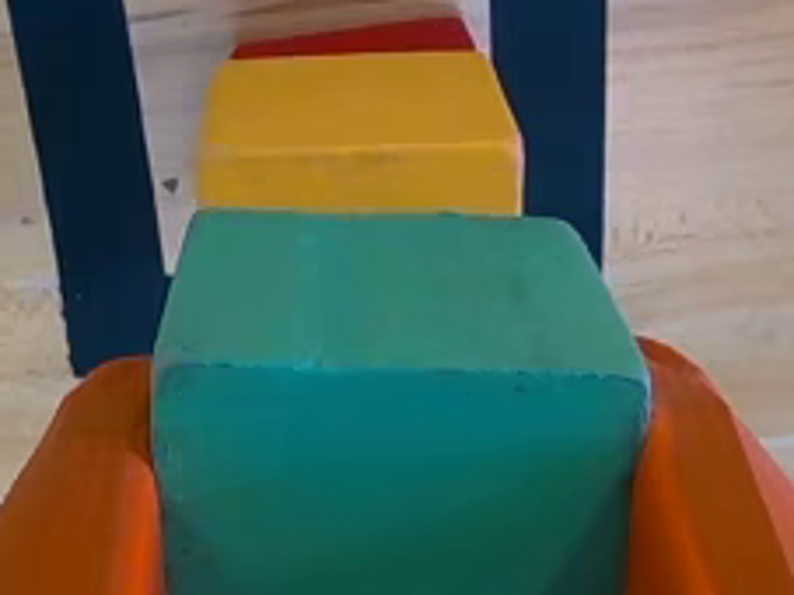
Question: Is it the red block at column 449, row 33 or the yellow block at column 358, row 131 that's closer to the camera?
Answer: The red block at column 449, row 33 and the yellow block at column 358, row 131 differ in depth, and the closer of them is the yellow block.

